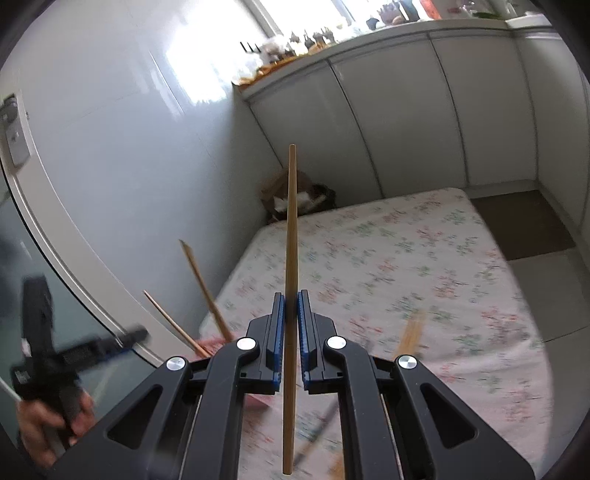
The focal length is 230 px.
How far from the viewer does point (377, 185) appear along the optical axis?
89.7cm

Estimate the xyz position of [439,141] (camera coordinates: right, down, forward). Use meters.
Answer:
(0.561, -0.391, 0.660)

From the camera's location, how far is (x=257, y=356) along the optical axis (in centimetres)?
7.4

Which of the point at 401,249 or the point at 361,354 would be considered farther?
the point at 401,249

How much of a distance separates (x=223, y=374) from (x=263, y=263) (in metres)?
0.485

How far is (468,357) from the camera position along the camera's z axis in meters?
0.186

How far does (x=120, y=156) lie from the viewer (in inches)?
16.59

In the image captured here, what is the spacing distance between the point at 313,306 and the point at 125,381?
0.394 metres

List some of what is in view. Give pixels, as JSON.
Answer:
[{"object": "single bamboo chopstick", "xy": [290, 259]}]

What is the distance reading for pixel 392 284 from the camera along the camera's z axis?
0.336 metres

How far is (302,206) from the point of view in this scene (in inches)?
29.29

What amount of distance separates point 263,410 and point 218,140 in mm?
783

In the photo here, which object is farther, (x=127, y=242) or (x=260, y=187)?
(x=260, y=187)

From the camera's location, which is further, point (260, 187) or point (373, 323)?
point (260, 187)

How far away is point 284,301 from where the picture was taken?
121mm

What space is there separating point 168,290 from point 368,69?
3.108 feet

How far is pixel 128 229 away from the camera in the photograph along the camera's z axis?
0.446 metres

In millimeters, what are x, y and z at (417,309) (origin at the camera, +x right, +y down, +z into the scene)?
(181, 92, 280)
